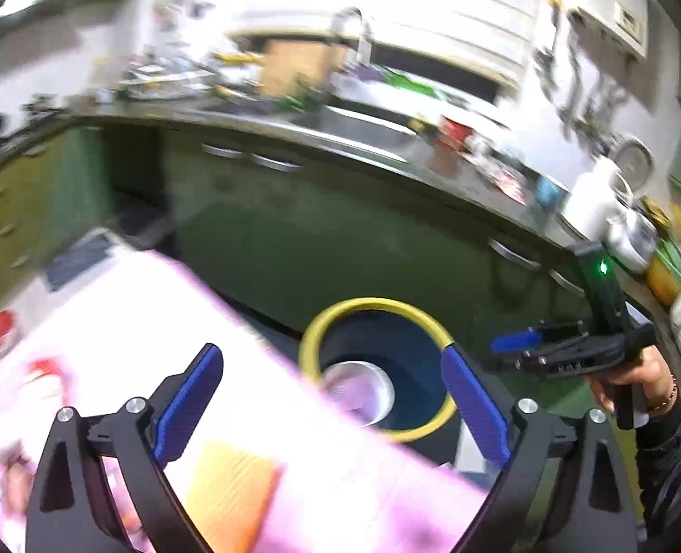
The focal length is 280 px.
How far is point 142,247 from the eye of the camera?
1.264m

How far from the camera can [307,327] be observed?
3.483ft

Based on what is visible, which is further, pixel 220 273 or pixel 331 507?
pixel 220 273

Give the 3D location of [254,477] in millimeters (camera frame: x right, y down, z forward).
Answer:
(-67, 162, 177)

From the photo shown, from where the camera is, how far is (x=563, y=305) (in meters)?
0.576

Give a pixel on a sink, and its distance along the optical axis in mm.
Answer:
(362,121), 881 mm

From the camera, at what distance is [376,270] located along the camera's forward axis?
761 millimetres

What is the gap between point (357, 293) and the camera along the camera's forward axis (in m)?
0.840

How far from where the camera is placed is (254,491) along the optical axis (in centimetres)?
17.0

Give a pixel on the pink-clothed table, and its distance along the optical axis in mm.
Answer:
(104, 337), 240 mm

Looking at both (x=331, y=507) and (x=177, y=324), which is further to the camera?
(x=177, y=324)

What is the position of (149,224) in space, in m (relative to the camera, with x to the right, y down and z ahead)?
(-0.900, -0.244, 1.100)

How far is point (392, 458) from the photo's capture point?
0.773ft

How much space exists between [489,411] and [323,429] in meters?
0.215

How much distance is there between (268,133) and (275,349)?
31.79 inches

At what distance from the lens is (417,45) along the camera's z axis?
0.816 m

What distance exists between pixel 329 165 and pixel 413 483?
622 millimetres

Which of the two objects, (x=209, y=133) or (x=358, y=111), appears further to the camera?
(x=358, y=111)

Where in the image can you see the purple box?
(357,390)

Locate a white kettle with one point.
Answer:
(596,204)

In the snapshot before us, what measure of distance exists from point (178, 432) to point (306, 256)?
775 millimetres
